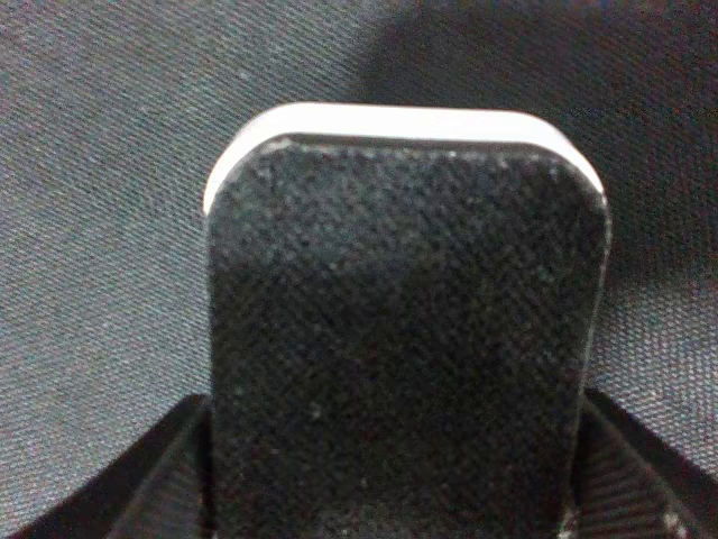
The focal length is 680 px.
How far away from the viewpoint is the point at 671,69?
15.2 cm

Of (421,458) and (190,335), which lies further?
(190,335)

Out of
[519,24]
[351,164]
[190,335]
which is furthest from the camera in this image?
[190,335]

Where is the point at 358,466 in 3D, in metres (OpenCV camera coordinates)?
(0.000, 0.029, 0.100)

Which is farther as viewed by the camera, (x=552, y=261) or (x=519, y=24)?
(x=519, y=24)

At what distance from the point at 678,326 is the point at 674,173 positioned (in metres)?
0.038

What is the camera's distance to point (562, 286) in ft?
0.304

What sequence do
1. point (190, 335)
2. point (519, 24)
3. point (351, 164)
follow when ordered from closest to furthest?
point (351, 164), point (519, 24), point (190, 335)

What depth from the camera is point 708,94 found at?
0.153m

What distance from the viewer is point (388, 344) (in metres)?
0.095

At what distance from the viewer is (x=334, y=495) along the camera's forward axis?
101 millimetres

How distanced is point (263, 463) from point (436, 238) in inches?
1.63

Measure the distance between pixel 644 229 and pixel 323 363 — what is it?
0.101 m

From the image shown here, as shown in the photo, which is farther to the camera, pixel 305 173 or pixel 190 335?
pixel 190 335

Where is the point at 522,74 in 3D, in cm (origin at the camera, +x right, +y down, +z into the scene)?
(3.7, -4.3, 15.5)

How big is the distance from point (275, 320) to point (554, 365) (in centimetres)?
3.9

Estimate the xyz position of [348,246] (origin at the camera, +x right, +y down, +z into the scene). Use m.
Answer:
(-0.001, -0.003, 0.092)

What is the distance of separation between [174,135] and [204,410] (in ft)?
0.278

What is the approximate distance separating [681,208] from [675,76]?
0.030 metres

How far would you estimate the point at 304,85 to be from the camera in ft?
0.526

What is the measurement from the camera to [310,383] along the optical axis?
97mm

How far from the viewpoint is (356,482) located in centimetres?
10.1

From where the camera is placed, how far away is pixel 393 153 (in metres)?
0.089
